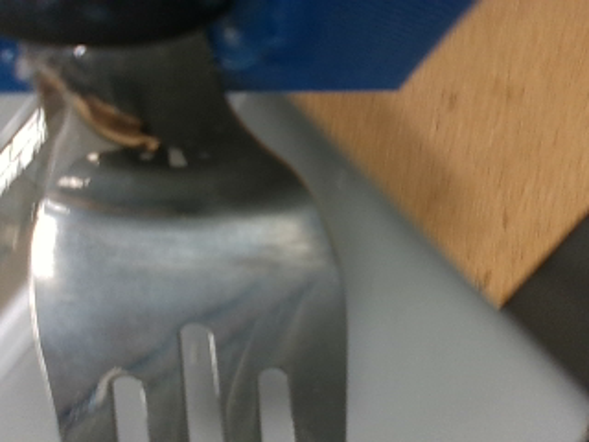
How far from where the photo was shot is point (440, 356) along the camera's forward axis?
0.180 m

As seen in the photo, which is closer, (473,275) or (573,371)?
(573,371)

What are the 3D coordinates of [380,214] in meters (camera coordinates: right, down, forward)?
(0.022, -0.001, 0.159)

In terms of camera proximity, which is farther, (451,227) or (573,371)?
(451,227)

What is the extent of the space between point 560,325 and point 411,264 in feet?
1.071

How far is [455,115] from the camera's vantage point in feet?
1.413

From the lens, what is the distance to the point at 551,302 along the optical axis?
45.8 centimetres

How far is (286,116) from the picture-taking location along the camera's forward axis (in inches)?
5.72

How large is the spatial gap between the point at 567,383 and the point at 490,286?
0.945 ft

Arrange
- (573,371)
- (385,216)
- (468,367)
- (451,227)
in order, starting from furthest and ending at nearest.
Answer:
(451,227) > (573,371) > (468,367) > (385,216)

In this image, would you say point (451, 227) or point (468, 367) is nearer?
point (468, 367)

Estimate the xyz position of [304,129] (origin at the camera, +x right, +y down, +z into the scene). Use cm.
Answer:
(0.0, -2.3, 14.7)

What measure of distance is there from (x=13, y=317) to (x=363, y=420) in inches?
4.16

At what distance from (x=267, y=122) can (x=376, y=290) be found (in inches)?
2.34

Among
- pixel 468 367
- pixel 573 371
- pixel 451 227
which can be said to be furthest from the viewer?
pixel 451 227

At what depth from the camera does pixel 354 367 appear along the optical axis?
6.77 inches

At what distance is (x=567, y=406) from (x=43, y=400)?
0.173 meters

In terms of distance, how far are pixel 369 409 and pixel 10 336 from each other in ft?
0.345

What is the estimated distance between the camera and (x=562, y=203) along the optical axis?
1.573 ft

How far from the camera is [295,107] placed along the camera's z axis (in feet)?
0.477

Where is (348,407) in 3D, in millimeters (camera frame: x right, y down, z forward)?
(14, 59, 175)

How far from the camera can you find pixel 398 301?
170 millimetres

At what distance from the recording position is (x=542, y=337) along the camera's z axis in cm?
44.3
